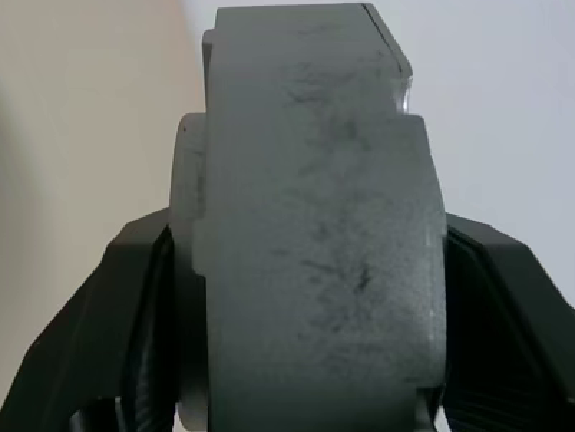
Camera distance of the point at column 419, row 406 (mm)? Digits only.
67

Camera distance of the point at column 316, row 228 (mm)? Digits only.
68

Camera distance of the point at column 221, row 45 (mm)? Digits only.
87

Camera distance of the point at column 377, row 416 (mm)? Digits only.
66

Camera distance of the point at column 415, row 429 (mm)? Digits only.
67

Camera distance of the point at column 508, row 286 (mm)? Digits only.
70

